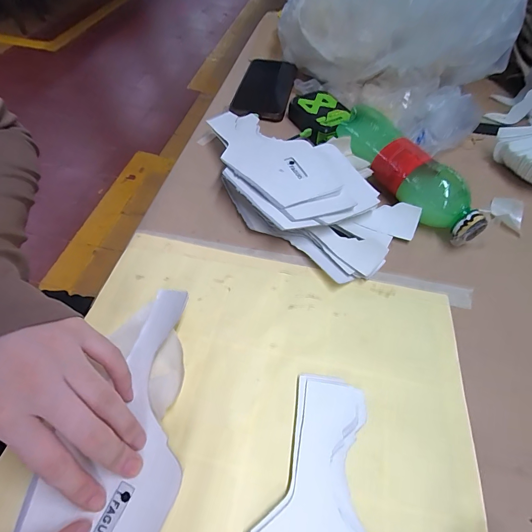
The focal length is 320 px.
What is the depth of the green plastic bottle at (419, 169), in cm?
36.7
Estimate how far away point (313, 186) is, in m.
0.342
